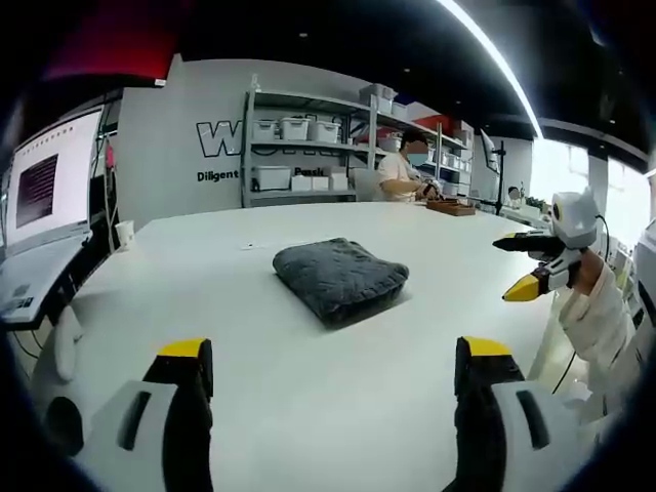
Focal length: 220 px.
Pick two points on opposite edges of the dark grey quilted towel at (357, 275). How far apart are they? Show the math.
Actual size ≈ 19.2 cm
Edges: (291, 288), (406, 266)
Size in the image = sqrt((406 - 291)^2 + (288 - 266)^2) = 117 px
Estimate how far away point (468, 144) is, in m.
3.691
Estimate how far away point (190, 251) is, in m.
0.487
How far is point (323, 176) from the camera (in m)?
2.694
